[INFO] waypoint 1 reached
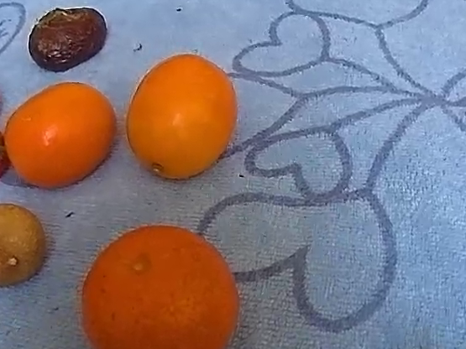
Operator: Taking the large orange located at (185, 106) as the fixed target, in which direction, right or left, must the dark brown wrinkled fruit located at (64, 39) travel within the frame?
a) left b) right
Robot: b
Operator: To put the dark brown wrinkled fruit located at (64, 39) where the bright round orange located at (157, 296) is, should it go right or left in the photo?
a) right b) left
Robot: a
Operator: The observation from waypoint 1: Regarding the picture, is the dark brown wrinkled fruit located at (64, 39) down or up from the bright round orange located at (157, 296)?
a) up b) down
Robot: a
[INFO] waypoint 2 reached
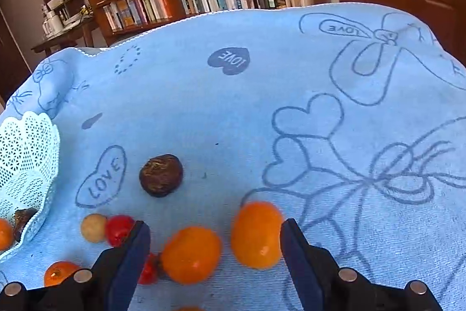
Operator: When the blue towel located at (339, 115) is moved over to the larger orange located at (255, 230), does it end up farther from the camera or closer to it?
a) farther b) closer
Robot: b
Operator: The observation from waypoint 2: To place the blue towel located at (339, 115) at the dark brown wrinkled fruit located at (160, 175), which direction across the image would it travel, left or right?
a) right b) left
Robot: b
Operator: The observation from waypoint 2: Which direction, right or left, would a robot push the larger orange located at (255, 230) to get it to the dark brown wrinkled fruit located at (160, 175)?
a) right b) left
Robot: b
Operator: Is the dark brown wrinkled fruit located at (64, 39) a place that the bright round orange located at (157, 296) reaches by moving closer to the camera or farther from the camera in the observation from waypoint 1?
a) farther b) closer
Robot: a
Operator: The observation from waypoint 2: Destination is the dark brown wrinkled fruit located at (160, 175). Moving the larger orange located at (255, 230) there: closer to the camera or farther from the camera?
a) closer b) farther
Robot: b
